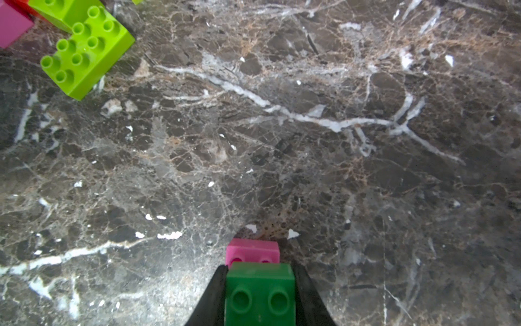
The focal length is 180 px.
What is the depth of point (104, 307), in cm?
12.6
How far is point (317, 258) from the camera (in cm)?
12.3
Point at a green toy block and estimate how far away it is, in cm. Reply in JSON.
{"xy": [100, 41], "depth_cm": 13.4}
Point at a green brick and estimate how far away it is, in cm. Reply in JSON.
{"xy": [64, 12], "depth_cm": 13.0}
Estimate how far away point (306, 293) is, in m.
0.07
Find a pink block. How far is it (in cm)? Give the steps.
Pixel: (247, 250)
Opposite edges: (226, 252), (278, 249)
Size in pixels = sqrt((278 - 226)^2 + (252 - 249)^2) = 52 px
Real size: about 3.1 cm
Depth = focal length * real size / size in pixels = 180 * 3.1 / 52 = 10.7 cm
